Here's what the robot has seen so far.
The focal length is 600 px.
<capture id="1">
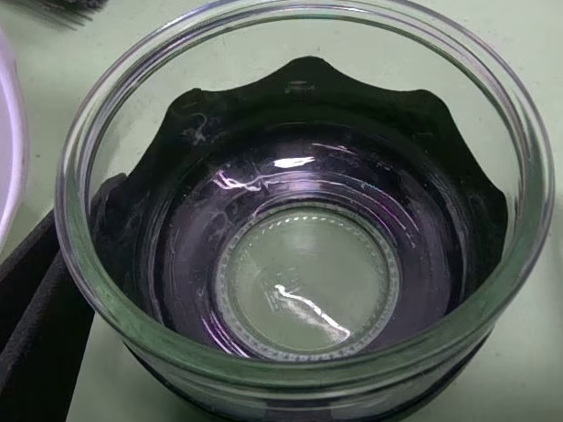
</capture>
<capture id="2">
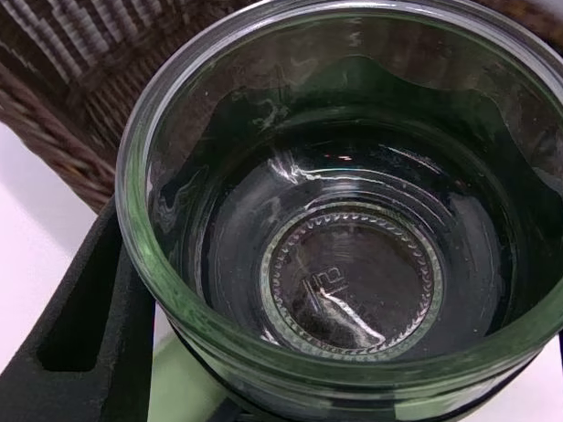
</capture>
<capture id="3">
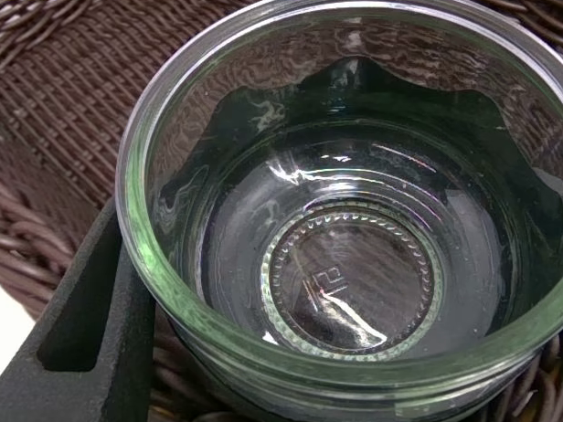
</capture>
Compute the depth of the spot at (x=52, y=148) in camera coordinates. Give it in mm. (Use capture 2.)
227
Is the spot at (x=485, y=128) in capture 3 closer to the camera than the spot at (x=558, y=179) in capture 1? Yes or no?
Yes.
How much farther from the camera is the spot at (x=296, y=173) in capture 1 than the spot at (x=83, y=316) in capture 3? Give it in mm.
40
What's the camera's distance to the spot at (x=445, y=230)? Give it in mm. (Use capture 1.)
120
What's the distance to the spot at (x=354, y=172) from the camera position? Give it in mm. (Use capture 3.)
130
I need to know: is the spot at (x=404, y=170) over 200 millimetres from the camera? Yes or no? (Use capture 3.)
No.
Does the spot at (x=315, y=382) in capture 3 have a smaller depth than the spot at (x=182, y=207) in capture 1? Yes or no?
Yes.
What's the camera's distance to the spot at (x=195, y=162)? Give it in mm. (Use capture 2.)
117
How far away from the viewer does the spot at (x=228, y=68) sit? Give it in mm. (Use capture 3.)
113
